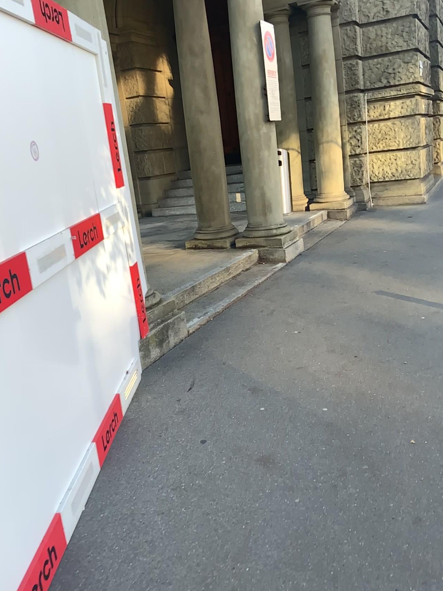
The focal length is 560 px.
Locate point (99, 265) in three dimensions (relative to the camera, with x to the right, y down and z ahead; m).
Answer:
(-0.65, -0.16, 3.02)

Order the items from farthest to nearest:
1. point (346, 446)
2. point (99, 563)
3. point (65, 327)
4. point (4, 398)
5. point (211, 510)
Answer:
point (346, 446) > point (65, 327) > point (211, 510) > point (99, 563) > point (4, 398)

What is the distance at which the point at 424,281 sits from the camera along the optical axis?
491 cm

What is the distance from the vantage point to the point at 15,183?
79.9 inches

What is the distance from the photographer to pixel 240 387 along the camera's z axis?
11.0 feet

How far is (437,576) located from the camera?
1.87 m

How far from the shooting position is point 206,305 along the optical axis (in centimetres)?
485

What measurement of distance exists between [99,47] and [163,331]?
195 centimetres

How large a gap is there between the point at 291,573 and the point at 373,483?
1.96ft

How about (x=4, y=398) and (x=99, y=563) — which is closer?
(x=4, y=398)

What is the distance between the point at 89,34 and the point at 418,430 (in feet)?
8.99

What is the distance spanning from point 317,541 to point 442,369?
1.61m

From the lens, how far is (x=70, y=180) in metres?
2.65

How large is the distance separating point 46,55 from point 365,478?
2.28 m

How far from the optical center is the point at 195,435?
2882 millimetres

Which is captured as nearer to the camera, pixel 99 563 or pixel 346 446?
pixel 99 563

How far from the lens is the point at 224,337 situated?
418cm

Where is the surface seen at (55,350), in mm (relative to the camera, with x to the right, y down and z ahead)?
(-682, 225, 2315)

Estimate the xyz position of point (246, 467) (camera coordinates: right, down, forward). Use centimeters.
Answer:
(11, 77, 257)

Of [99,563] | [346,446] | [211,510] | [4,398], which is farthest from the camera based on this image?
[346,446]

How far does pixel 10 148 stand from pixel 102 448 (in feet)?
4.95

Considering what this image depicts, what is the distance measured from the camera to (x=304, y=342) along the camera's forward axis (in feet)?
12.9
